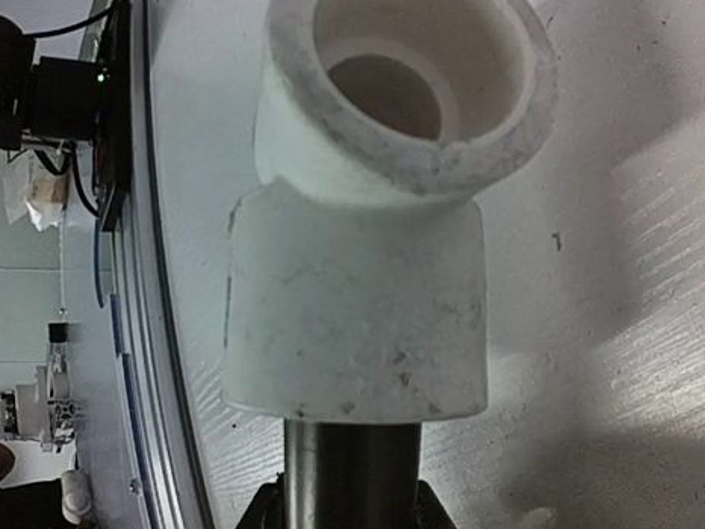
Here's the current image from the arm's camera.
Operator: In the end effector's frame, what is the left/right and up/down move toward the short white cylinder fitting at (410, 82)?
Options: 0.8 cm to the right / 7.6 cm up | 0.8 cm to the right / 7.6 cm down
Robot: 0.8 cm to the right / 7.6 cm up
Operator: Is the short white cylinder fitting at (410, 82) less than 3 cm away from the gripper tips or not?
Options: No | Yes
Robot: No
